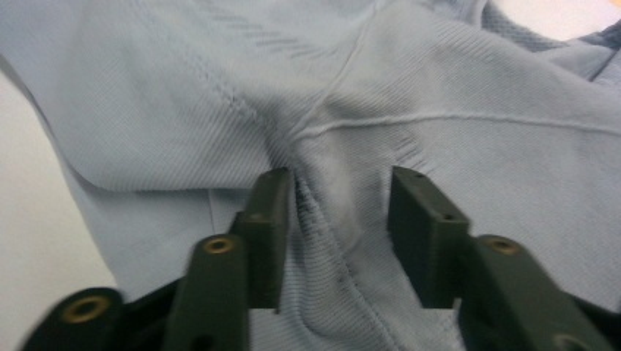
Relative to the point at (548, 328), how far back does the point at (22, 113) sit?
approx. 9.1 cm
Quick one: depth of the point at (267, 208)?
approx. 7.2 cm
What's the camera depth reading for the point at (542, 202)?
approx. 12.3 cm
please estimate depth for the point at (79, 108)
approx. 10.0 cm
